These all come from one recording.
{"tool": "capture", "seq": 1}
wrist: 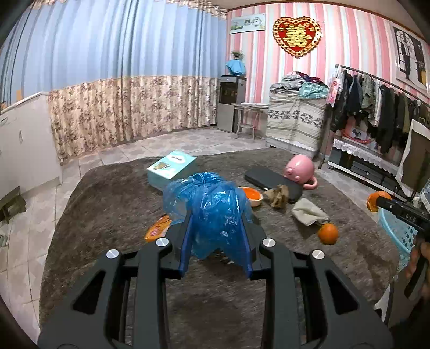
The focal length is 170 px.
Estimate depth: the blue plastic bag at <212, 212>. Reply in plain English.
The camera is 0.11 m from the blue plastic bag at <212, 212>.
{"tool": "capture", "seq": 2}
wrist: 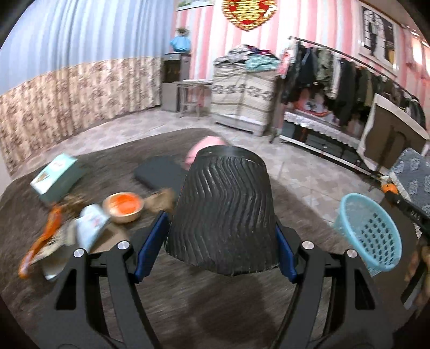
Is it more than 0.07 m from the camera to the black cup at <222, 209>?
yep
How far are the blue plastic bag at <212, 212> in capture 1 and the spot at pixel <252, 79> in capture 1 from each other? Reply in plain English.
My estimate is 3.03 m.
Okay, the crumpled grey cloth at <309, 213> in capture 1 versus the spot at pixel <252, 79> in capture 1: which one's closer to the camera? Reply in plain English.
The crumpled grey cloth at <309, 213> in capture 1 is nearer.
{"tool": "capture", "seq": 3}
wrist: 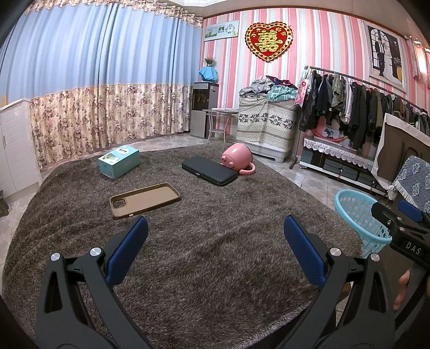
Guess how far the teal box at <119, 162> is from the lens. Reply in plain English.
Somewhere near 0.38 m.
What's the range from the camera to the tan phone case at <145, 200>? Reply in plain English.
It's about 0.33 m away.
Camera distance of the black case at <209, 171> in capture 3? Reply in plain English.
It's roughly 0.45 m from the lens.
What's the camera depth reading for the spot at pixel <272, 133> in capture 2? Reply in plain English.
It's about 2.09 m away.
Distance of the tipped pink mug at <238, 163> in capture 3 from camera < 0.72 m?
yep
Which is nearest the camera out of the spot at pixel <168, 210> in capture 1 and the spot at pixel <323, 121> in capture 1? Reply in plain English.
the spot at pixel <168, 210> in capture 1
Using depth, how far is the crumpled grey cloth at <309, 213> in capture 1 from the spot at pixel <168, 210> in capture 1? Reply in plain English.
My estimate is 0.29 m.
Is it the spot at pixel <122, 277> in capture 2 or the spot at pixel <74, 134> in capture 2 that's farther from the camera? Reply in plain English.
My answer is the spot at pixel <74, 134> in capture 2.
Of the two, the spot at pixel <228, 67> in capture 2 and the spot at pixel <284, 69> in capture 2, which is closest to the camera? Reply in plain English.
The spot at pixel <284, 69> in capture 2, by the look of it.
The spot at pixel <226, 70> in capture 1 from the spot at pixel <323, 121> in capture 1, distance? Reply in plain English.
Just about 2.04 m.
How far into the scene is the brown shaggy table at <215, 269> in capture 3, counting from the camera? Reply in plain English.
Roughly 0.20 m.
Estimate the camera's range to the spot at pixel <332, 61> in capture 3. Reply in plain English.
About 1.52 m.
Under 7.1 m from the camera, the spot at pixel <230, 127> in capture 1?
yep
